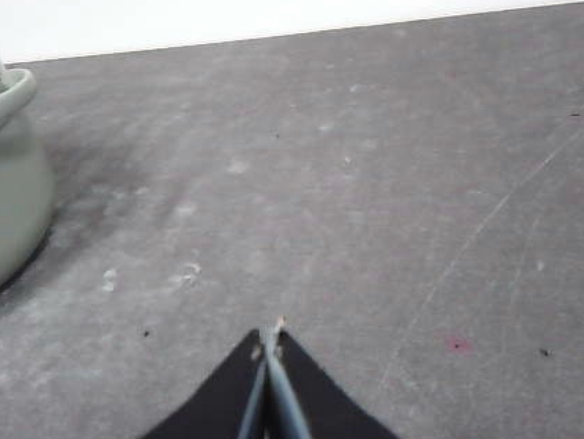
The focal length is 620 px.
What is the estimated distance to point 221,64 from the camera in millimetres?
699

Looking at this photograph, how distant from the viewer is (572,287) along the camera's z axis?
31.5 centimetres

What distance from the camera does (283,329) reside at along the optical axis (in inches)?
12.54

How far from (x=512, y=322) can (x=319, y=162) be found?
0.683 feet

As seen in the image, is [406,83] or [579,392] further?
[406,83]

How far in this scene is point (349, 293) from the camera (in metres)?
0.336

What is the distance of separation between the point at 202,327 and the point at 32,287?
0.126 metres

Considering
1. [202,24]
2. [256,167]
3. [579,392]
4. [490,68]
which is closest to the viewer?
[579,392]

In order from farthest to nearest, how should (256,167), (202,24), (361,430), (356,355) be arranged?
(202,24)
(256,167)
(356,355)
(361,430)

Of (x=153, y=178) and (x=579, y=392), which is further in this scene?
(x=153, y=178)

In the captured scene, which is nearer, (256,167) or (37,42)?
(256,167)

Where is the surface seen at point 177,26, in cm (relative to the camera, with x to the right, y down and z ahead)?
(-14.3, -24.1, 77.6)

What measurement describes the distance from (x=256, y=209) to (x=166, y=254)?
70mm

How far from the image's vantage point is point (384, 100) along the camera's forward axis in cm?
54.8

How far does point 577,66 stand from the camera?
1.780 ft

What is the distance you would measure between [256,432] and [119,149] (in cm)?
47.1

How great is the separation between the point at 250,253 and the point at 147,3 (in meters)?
0.501

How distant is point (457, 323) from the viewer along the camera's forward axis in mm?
305

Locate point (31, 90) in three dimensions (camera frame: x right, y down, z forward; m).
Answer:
(-0.141, -0.070, 0.334)

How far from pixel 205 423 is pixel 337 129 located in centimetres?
44.1

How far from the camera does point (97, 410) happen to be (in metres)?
0.289

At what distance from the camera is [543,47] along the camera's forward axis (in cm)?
59.2

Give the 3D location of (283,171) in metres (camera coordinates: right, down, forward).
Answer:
(-0.006, -0.036, 0.464)
